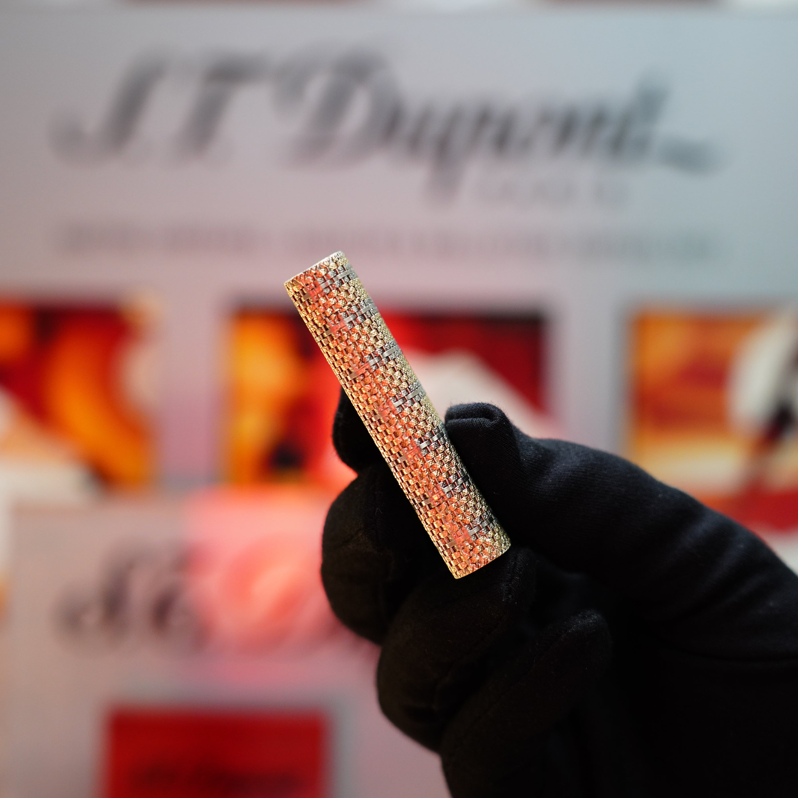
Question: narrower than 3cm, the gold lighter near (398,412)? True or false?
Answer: True.

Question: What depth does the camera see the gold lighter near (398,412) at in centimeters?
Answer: About 21.1cm.

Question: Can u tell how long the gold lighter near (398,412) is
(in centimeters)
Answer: About 6.9cm.

